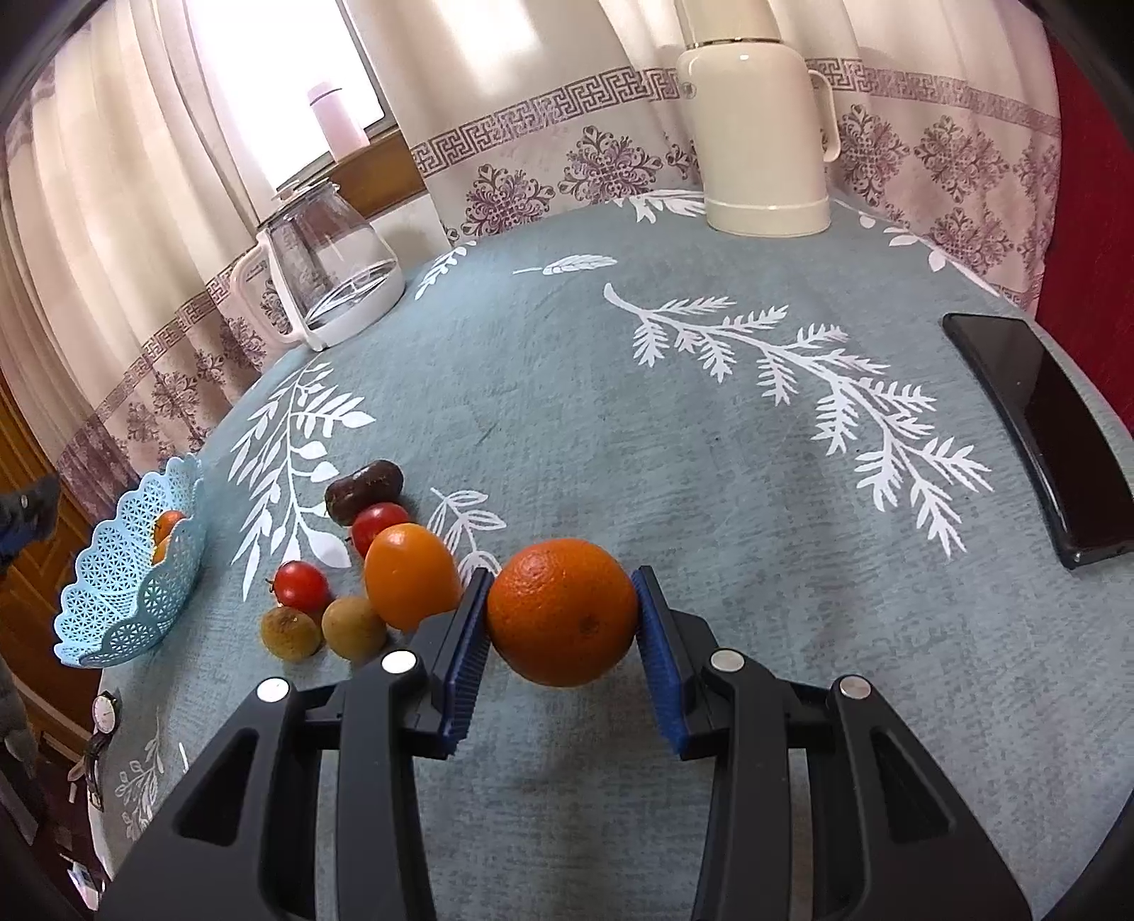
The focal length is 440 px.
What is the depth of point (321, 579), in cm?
18.1
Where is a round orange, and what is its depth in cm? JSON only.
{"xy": [411, 577], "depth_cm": 14.3}
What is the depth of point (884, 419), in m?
0.151
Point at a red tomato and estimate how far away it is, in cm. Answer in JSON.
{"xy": [380, 516], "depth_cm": 17.8}
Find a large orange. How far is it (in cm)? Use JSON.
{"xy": [560, 602], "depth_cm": 9.6}
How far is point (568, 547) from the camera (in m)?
0.107
